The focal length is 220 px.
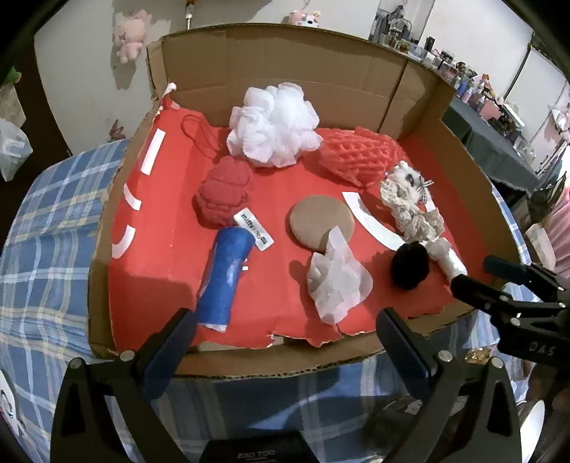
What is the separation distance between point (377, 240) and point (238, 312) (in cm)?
13.6

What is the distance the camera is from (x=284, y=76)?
18.9cm

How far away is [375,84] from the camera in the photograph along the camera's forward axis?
0.20m

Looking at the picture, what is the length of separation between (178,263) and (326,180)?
15.9cm

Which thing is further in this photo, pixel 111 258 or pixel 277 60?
pixel 277 60

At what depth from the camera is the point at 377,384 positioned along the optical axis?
133 mm

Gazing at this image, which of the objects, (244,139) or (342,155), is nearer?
(244,139)

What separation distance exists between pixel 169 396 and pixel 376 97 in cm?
37.4

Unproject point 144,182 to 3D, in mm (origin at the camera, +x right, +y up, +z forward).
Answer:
(-115, 52, 146)

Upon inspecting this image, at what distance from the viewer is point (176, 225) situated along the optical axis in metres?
0.15

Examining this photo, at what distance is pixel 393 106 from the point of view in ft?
0.74

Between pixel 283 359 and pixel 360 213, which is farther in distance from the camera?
pixel 360 213

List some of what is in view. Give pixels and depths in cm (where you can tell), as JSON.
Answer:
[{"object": "black pom", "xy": [410, 265], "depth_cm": 15.0}, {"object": "blue roll", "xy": [224, 276], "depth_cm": 14.1}, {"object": "blue plaid cloth", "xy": [43, 249]}, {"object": "cardboard tray", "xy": [102, 285], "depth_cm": 8.7}, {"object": "red plush", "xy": [223, 196], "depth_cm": 15.7}, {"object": "cream scrunchie", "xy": [410, 203]}]

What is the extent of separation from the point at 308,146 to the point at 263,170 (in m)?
0.05

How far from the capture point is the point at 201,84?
17.8 centimetres

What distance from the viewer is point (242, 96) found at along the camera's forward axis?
20.5cm

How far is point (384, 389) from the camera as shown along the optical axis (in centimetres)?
13.2

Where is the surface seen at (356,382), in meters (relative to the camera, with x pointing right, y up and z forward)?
(0.051, -0.098, 0.131)
